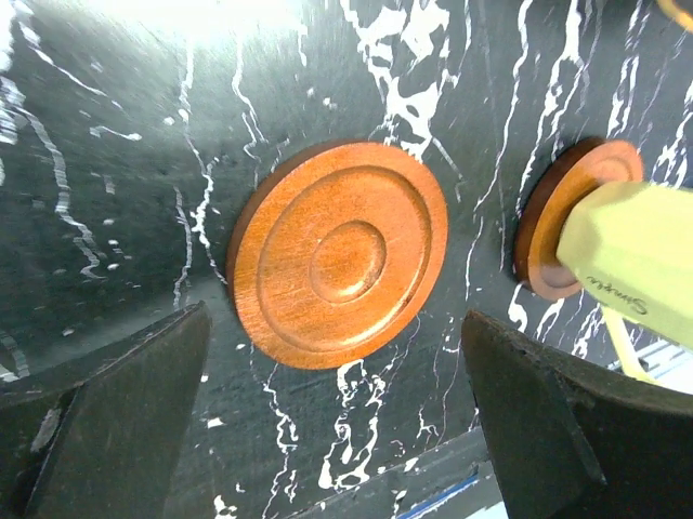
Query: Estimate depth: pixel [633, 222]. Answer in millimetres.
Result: 220 mm
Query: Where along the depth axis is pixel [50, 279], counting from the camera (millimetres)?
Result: 142 mm
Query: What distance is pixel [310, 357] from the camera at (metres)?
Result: 0.201 m
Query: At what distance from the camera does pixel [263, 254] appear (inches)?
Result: 6.7 in
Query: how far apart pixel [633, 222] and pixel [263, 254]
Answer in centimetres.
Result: 19.2 cm
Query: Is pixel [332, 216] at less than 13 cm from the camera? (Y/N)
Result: N
